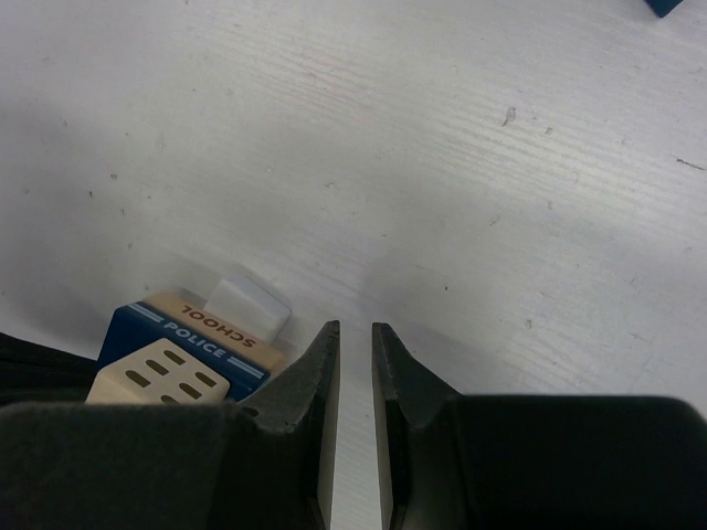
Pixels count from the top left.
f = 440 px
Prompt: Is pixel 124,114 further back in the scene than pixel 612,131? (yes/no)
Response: Yes.

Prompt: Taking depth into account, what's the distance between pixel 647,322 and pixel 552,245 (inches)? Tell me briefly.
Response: 1.7 inches

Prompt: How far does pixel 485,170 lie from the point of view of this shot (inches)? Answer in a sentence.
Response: It's about 6.2 inches away.

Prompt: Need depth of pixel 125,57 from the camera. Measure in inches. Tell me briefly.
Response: Approximately 7.0 inches.

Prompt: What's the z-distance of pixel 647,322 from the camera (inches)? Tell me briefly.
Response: Roughly 6.1 inches from the viewpoint.

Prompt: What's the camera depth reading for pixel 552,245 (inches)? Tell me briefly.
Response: Somewhere near 6.2 inches.

